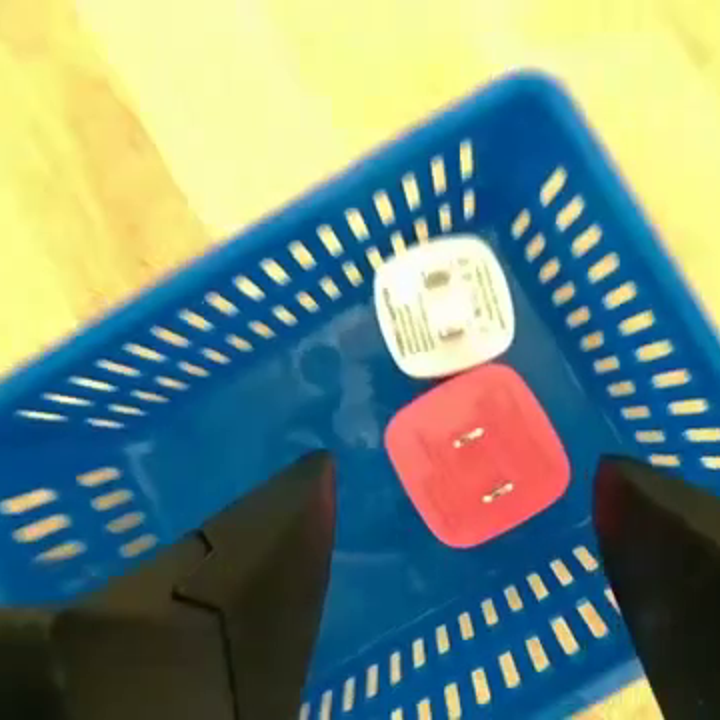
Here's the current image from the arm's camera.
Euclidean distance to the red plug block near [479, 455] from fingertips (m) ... 0.030
